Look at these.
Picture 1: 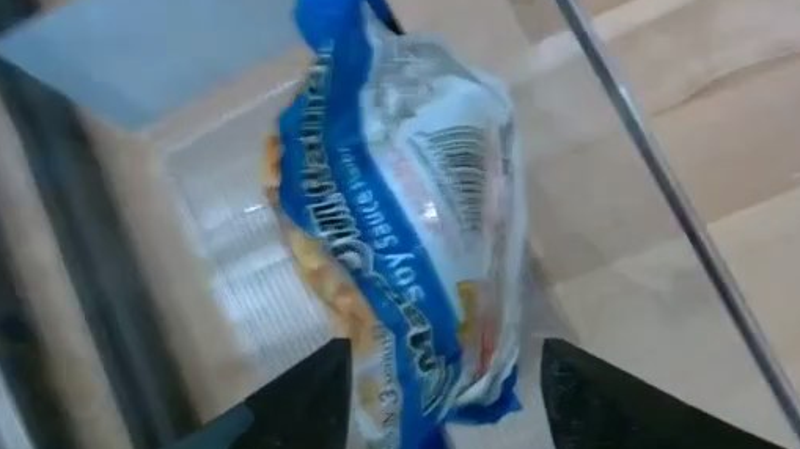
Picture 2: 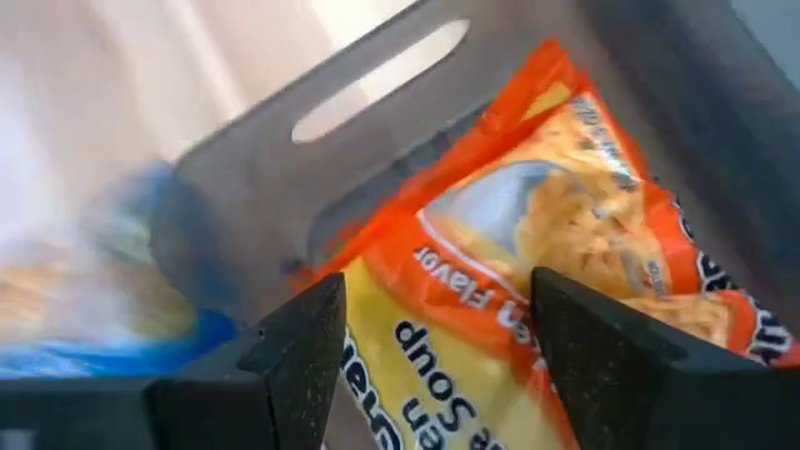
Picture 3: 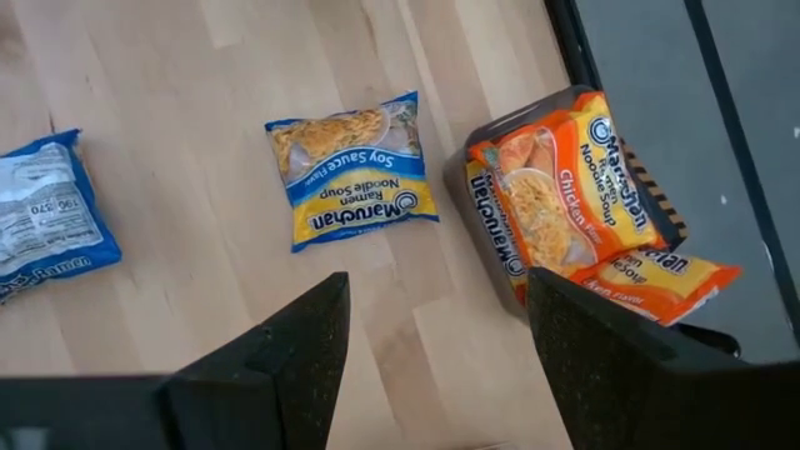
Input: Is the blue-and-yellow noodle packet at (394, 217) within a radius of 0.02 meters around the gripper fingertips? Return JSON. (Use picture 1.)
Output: {"result": false}
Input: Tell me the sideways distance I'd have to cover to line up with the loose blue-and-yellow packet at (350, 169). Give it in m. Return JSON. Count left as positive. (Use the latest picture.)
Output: {"left_m": 0.052}
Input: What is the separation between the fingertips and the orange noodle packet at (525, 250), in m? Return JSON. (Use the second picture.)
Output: {"result_m": 0.025}
